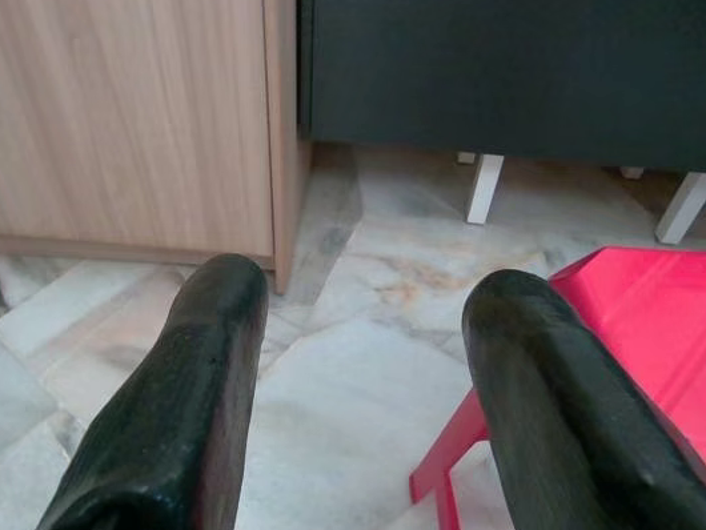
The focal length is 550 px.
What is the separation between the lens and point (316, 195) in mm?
1172

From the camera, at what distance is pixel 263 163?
76.9 cm

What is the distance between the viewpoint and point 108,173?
790mm

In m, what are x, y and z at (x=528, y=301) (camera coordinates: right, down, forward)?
(0.028, 0.006, 0.088)

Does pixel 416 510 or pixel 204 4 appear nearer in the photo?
pixel 204 4

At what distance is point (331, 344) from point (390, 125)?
37.1cm

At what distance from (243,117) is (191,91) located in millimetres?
74

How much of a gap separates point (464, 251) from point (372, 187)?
26.5 centimetres

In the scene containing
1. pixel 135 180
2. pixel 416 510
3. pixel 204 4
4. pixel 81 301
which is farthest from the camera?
pixel 81 301

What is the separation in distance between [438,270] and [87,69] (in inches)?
26.22

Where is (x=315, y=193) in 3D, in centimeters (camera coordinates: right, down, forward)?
(-8.3, -15.3, 117.5)

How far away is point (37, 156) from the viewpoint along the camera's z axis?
0.775 m

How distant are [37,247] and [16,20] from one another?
0.413 m

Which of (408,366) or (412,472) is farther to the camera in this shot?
(408,366)

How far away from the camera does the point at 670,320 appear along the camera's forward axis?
0.354 metres

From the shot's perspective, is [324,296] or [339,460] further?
[324,296]

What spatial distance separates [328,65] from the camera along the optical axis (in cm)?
83.4

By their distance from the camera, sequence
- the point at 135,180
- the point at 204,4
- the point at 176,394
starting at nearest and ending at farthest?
the point at 176,394 < the point at 204,4 < the point at 135,180

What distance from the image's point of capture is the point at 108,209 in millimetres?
837

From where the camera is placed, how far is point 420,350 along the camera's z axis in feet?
2.899

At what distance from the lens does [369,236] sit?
109.2 cm

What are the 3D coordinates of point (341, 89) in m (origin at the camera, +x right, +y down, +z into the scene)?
(-0.018, -0.277, 0.860)

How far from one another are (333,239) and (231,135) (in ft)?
1.251
